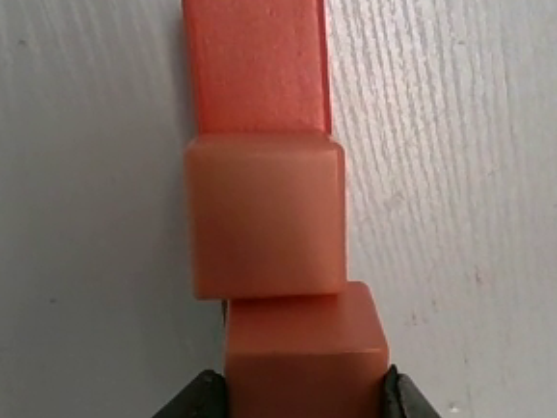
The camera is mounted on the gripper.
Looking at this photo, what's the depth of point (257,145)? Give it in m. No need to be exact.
Looks like 0.15 m.
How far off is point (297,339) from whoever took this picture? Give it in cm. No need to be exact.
Depth: 14 cm.
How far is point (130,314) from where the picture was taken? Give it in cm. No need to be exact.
Looks like 21 cm.
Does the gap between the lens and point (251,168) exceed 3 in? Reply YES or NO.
YES
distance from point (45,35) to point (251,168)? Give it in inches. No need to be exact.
They're about 3 in apart.
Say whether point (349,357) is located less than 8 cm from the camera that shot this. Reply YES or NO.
NO
